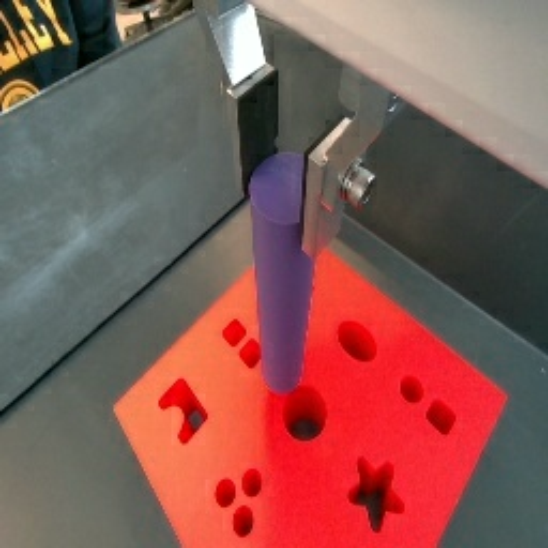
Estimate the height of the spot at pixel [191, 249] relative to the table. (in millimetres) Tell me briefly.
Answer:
Its height is 0 millimetres.
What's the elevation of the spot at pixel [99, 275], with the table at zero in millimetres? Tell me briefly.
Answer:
It's 28 millimetres up.
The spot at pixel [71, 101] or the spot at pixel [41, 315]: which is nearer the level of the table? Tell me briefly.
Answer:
It's the spot at pixel [41, 315].
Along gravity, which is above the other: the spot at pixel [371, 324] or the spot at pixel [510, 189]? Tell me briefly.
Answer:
The spot at pixel [510, 189] is higher.
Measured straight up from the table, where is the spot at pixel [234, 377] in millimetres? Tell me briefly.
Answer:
It's 48 millimetres up.
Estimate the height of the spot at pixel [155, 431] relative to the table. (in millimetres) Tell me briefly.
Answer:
It's 48 millimetres up.
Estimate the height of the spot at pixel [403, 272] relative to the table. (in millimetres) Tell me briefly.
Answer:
Its height is 0 millimetres.
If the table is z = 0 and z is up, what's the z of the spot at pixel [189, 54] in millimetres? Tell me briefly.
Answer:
Its height is 112 millimetres.
